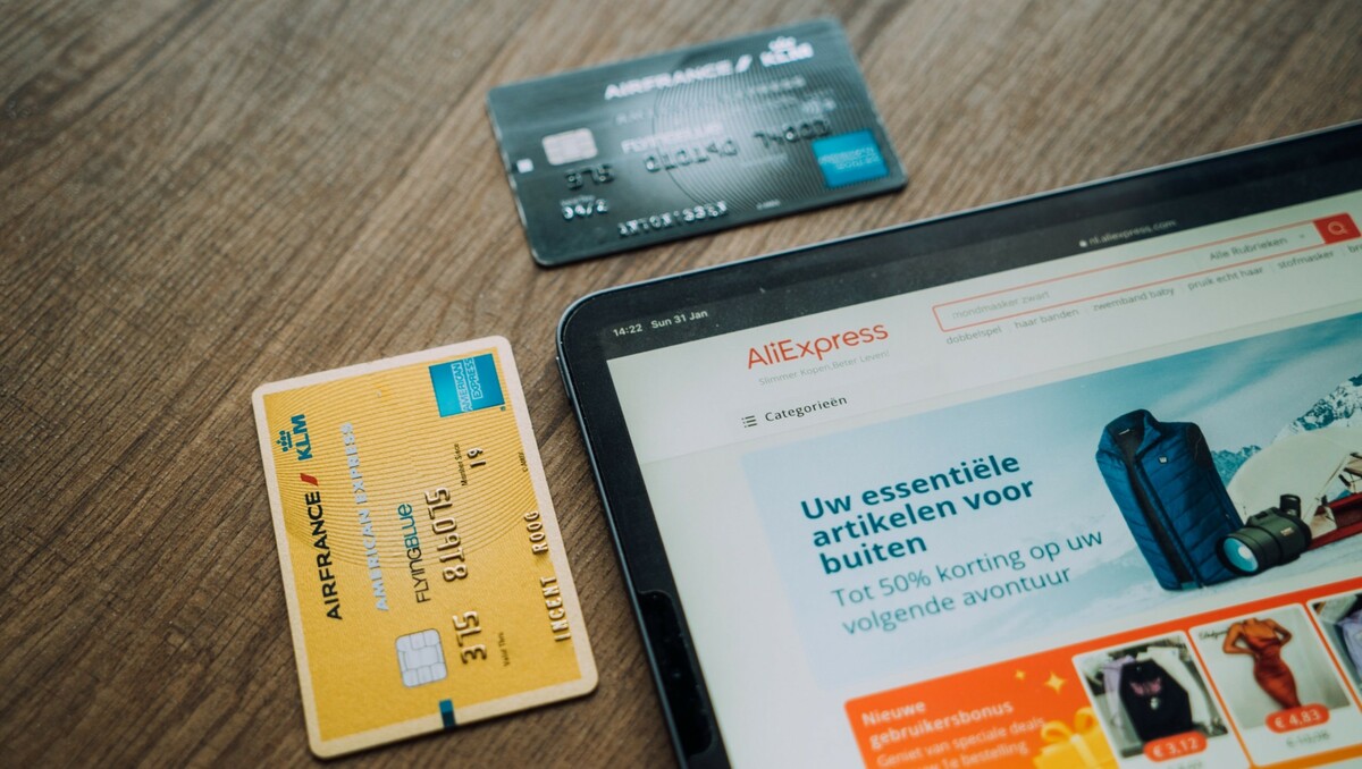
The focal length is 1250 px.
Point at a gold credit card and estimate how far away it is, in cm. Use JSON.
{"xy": [417, 546], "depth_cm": 27.5}
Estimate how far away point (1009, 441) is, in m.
0.282
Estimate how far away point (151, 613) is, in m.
0.270
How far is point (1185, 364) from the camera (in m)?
0.290
